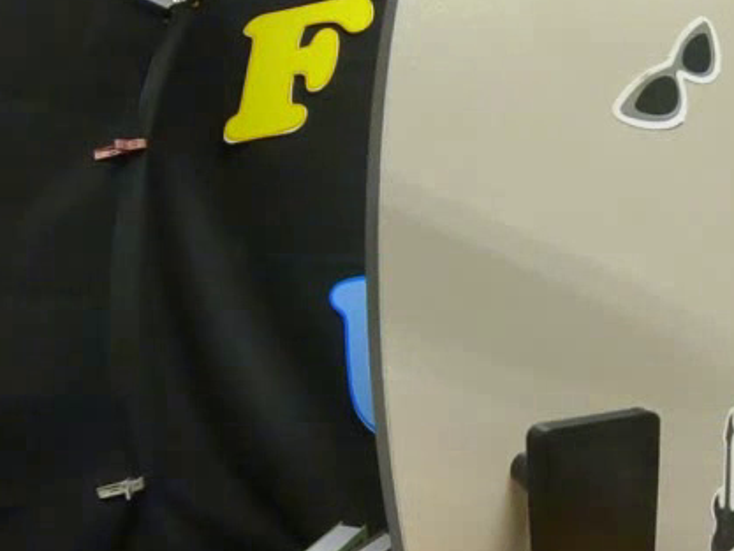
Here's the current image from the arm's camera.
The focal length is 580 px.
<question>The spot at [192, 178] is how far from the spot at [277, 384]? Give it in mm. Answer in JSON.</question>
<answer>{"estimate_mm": 396}</answer>
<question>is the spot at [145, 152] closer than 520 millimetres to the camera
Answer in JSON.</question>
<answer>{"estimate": false}</answer>
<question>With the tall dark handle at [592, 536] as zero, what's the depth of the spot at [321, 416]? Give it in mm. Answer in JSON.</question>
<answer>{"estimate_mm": 716}</answer>
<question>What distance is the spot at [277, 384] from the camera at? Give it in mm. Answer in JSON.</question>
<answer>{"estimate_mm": 838}</answer>
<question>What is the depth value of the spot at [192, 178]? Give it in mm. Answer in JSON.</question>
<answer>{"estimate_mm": 912}</answer>
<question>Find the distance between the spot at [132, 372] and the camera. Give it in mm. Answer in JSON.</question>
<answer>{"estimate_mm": 934}</answer>
